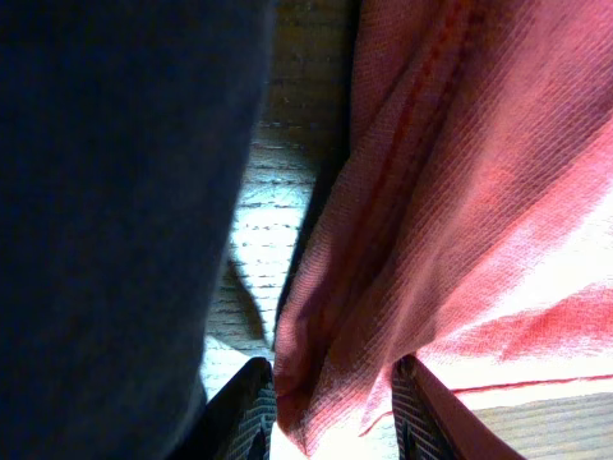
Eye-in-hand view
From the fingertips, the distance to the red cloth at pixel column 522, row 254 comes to 5 centimeters.
